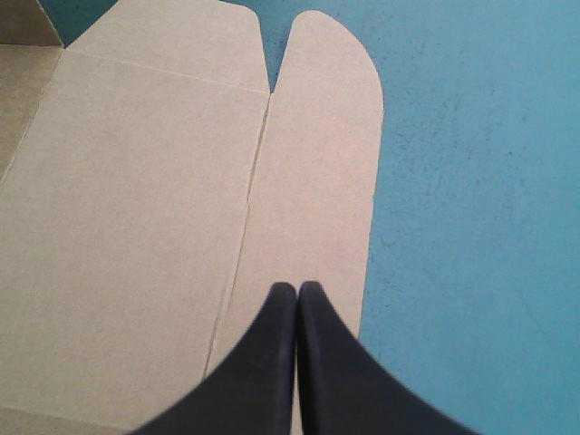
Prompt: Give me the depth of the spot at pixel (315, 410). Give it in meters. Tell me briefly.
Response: The spot at pixel (315, 410) sits 0.069 m from the camera.

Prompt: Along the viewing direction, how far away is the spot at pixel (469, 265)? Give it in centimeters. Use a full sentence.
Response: The distance from the camera to the spot at pixel (469, 265) is 34.6 cm.

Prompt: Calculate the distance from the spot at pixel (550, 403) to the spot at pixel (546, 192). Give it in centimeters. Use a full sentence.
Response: The spot at pixel (550, 403) and the spot at pixel (546, 192) sit about 16.3 cm from each other.

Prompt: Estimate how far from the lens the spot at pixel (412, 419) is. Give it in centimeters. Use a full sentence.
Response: The camera sees the spot at pixel (412, 419) at a depth of 6.2 cm.

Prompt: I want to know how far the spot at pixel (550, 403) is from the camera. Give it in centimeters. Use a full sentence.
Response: The spot at pixel (550, 403) has a depth from the camera of 31.1 cm.

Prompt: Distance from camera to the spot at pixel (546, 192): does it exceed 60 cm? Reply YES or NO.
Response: NO.

